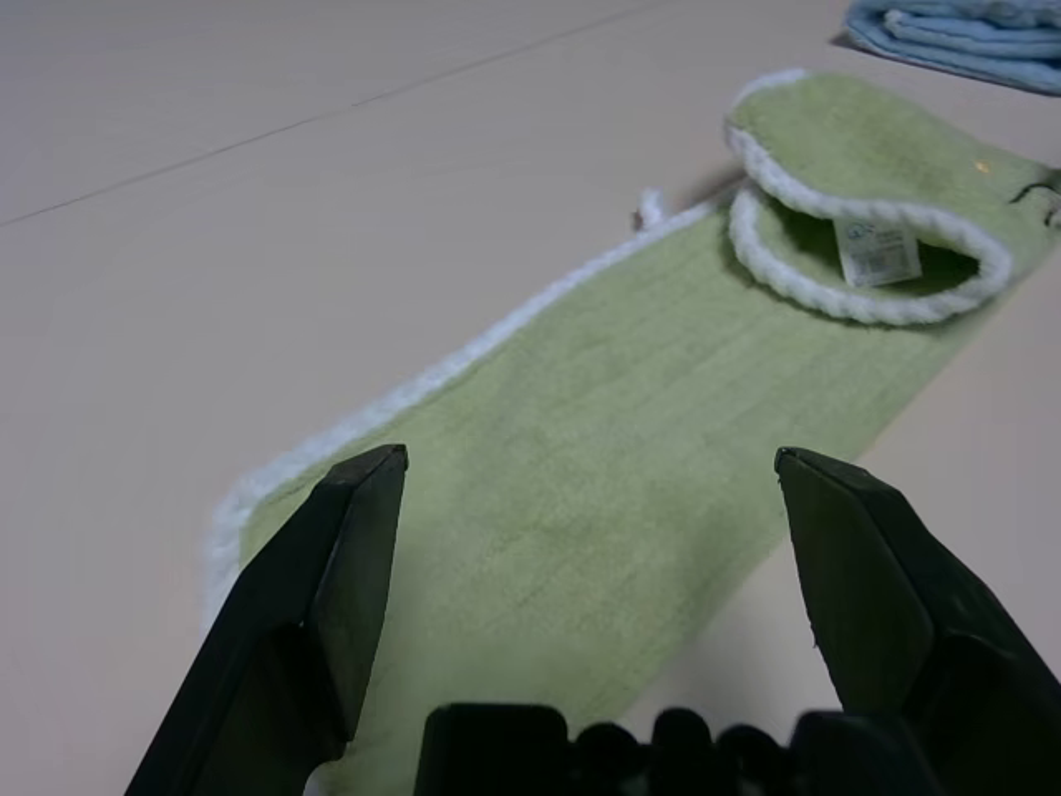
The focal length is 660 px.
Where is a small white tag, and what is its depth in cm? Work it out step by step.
Position in the image: (879, 252)
Opposite edges: (873, 222), (885, 284)
Apparent size = sqrt((885 - 873)^2 + (284 - 222)^2) = 63 px
True size: about 2.4 cm
Depth = focal length * true size / apparent size = 660 * 2.4 / 63 = 25.1 cm
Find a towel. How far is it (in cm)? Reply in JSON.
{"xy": [1003, 42], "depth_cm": 39.9}
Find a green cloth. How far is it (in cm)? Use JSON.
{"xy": [594, 498], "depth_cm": 19.3}
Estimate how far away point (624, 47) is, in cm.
48.6
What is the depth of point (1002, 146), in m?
0.349
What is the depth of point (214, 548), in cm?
19.2
